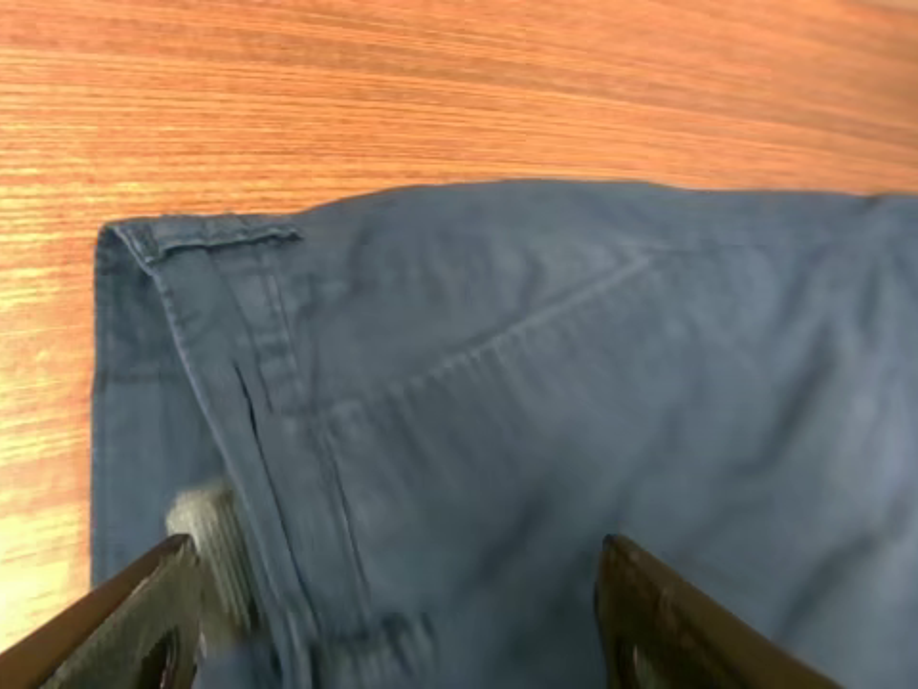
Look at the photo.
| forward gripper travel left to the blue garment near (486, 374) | 11.0cm. |
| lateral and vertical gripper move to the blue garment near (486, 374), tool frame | Right by 2.8cm, then down by 2.7cm. |
